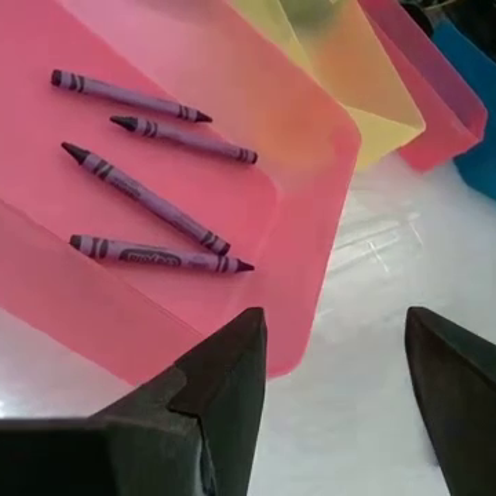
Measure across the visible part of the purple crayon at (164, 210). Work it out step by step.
Actual size ≈ 9.6 cm
Edge pixels: (62, 143), (227, 251)
Apparent size = sqrt((227 - 62)^2 + (251 - 143)^2) = 197 px
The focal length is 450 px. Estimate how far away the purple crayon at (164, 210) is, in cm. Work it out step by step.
Distance = focal length * actual size / apparent size = 450 * 9.6 / 197 = 21.9 cm
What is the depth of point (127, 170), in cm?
23.4
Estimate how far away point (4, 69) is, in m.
0.223
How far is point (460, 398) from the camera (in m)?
0.077
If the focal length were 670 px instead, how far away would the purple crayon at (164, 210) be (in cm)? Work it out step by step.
Distance = focal length * actual size / apparent size = 670 * 9.6 / 197 = 32.6 cm
